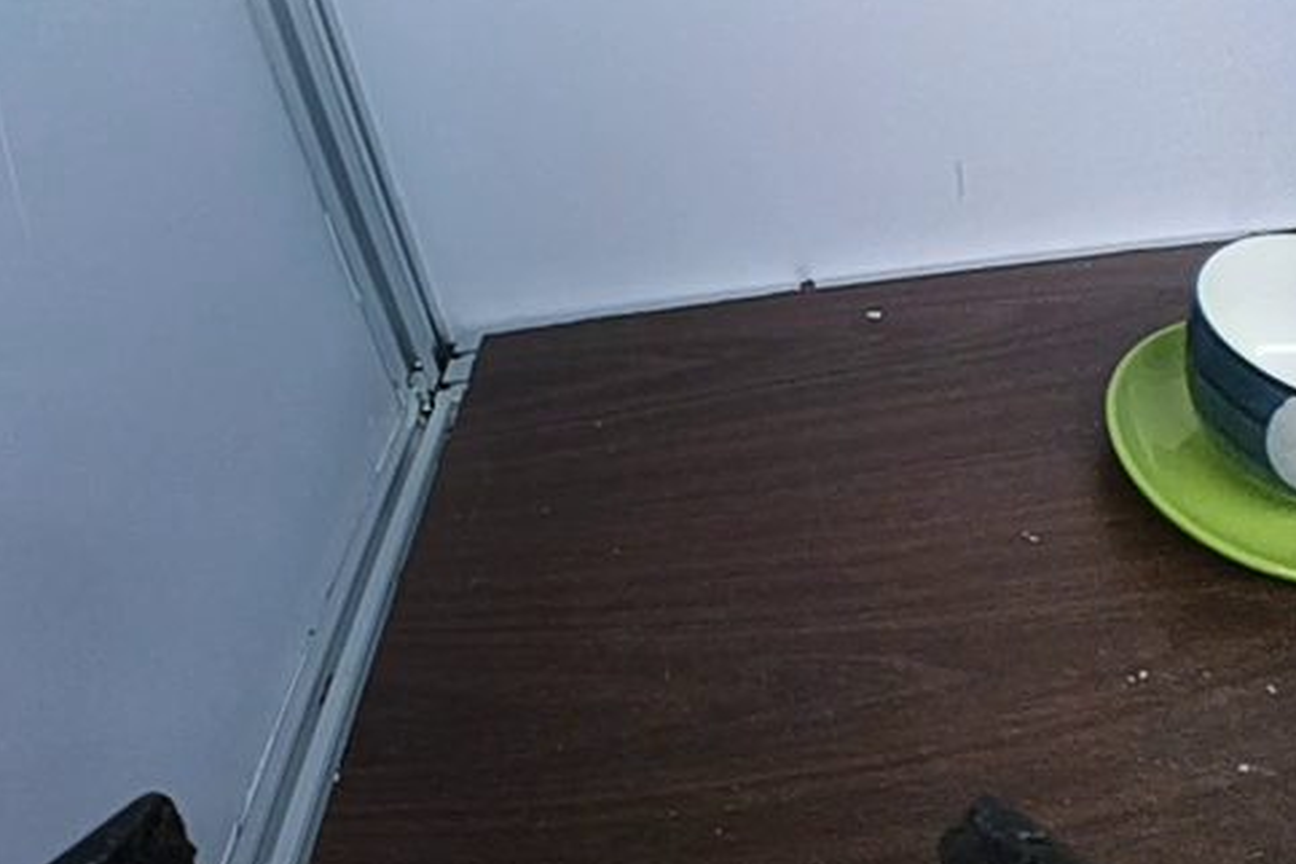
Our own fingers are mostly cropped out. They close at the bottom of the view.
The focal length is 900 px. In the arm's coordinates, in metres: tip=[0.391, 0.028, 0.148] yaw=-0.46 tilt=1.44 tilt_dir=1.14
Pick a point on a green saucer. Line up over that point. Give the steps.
Green saucer: at (1291, 540)
Where the gripper would land: below the image
Gap right in the image ≈ 0.219 m
Gap up in the image ≈ 0.120 m
Image right, in the arm's axes = (cos(yaw), sin(yaw)) = (cos(-0.46), sin(-0.46)) = (0.896, -0.444)
Image up, in the arm's axes = (-sin(yaw), cos(yaw)) = (0.444, 0.896)
Move = gap right × image right + gap up × image up = 0.219 × (0.896, -0.444) + 0.120 × (0.444, 0.896) = (0.250, 0.010) m
Target = tip + move = (0.391, 0.028) + (0.250, 0.010) = (0.641, 0.038) m
Distance to move = √(0.250² + 0.010²) = 0.250 m
Already lined up (within 0.02 m)? 0.250 ≥ 0.02, so no
